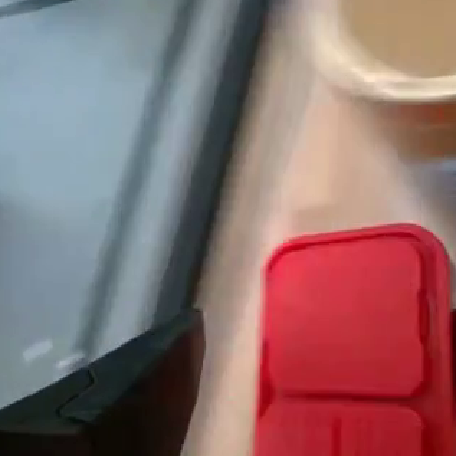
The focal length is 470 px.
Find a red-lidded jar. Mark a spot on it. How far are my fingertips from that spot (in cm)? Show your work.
Where the fingertips would meet: pixel (330, 334), depth ≈ 11.0 cm
Red-lidded jar: pixel (356, 366), depth ≈ 8.9 cm
Forward = object depth − fingertip depth = 8.9 − 11.0 = -2.1 cm
Right of the fingertips ≈ 0.3 cm
Down from the fingertips ≈ 0.2 cm
Distance = √(forward² + right² + down²) = √((-2.1)² + 0.3² + 0.2²) = 2.1 cm
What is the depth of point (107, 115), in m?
1.707
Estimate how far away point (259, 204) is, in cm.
23.2
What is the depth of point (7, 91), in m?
2.077
